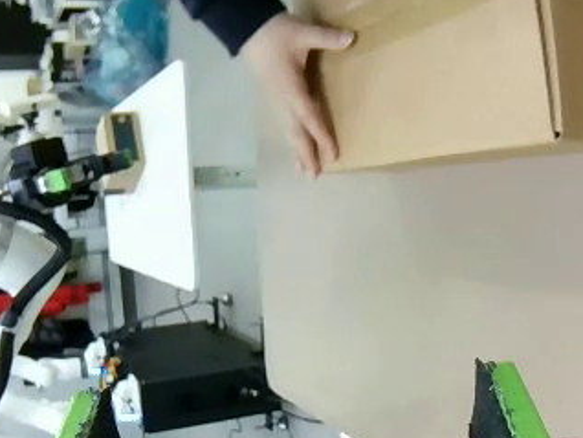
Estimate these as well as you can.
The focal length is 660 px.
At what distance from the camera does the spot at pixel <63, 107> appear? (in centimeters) roughly 507.7 centimeters
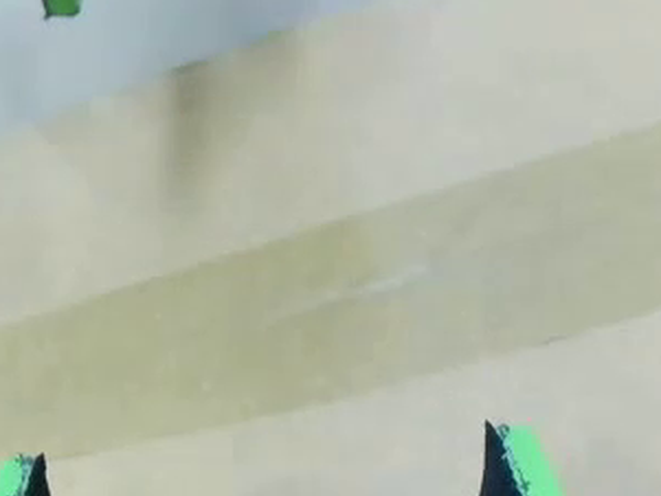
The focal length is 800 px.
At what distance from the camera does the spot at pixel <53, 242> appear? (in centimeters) roughly 24.4 centimeters
